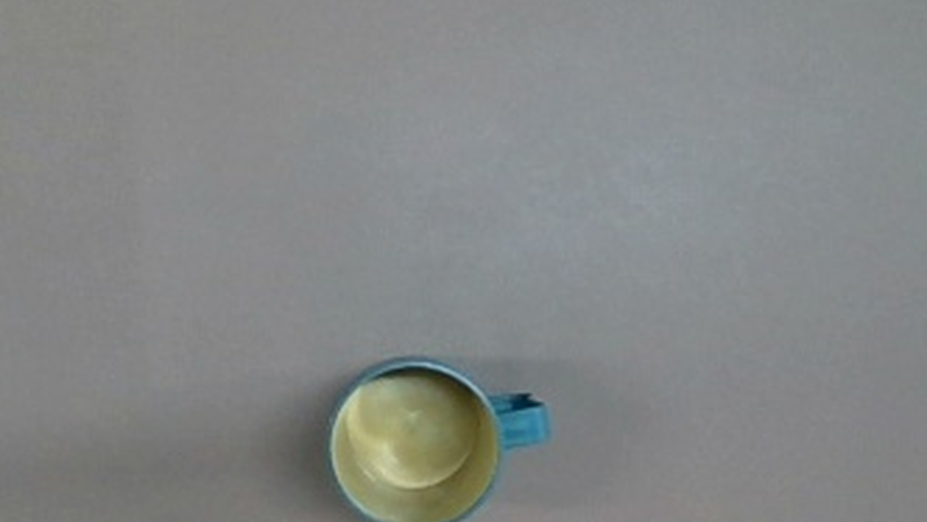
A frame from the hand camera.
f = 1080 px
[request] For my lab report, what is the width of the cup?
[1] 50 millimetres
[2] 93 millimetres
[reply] [2] 93 millimetres
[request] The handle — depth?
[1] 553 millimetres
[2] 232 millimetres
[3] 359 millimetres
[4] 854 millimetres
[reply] [1] 553 millimetres
